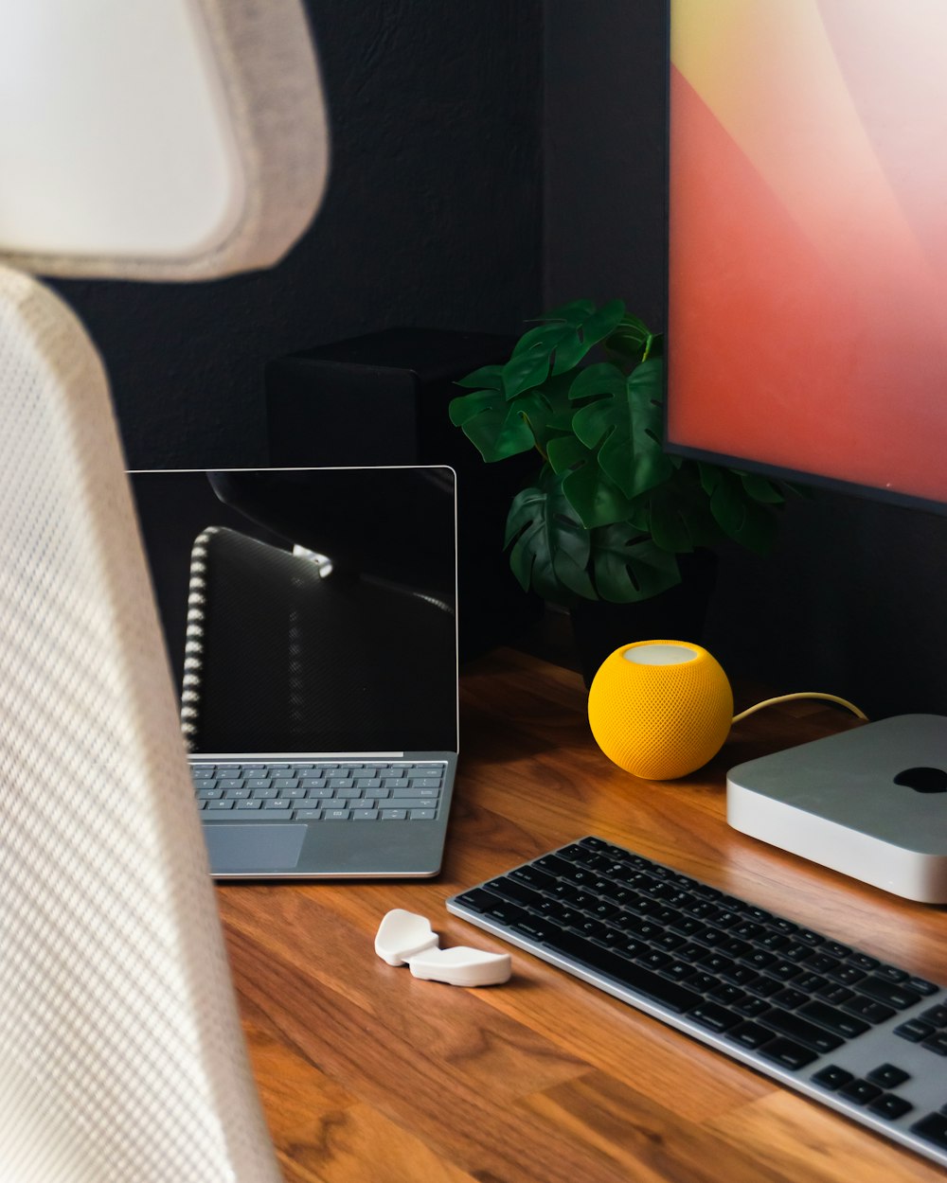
If I'm looking through this camera, how far away is the laptop keyboard at (318,791) (meters)? A rough figure will do. Leave out the unit.
1.4
Need depth of the black speaker box from the camera. (in meters) A rough figure will do. Leave out the unit.
1.6
For a 0.1m opening, is the black speaker box narrow enough? Write 1 for yes and 0 for no.
0
What's the camera depth reading for the silver laptop (meters)? A rough figure will do. Leave out the unit.
1.4
